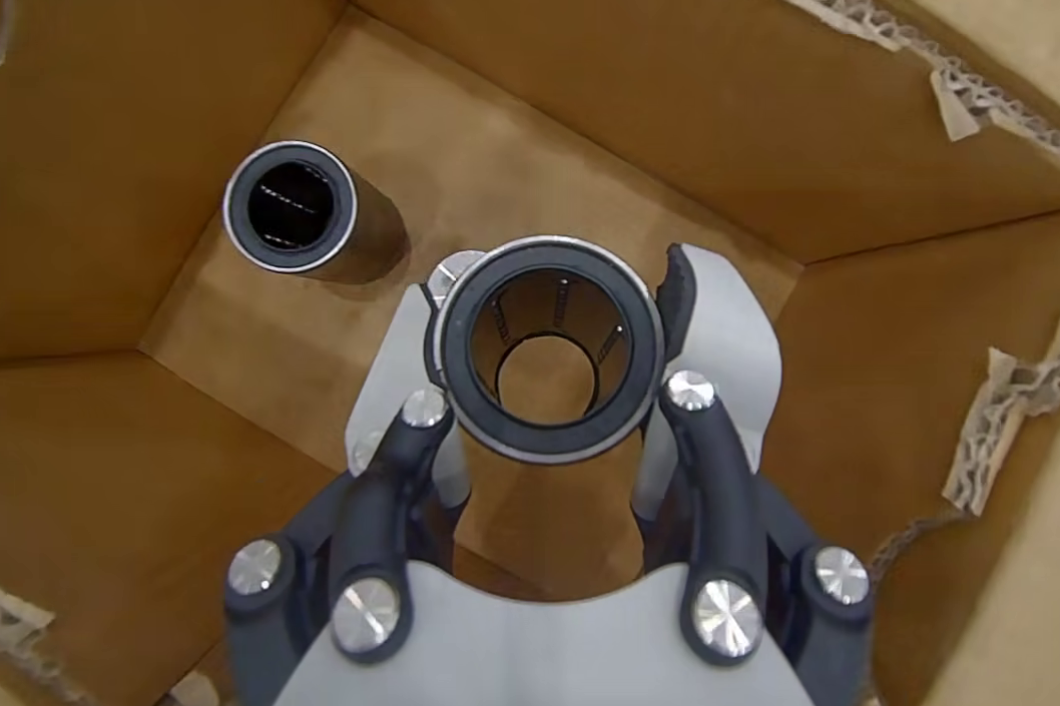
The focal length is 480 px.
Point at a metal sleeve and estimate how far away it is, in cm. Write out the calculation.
Location: (642, 351)
Edges: (506, 243), (588, 459)
Size in the image = √((588 - 506)² + (459 - 243)²) = 231 px
Physical size ≈ 4.9 cm
Depth = focal length × physical size / size in the image = 480 × 4.9 / 231 = 10.2 cm
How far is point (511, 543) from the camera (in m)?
0.24
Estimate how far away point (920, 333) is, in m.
0.15
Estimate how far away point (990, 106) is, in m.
0.11
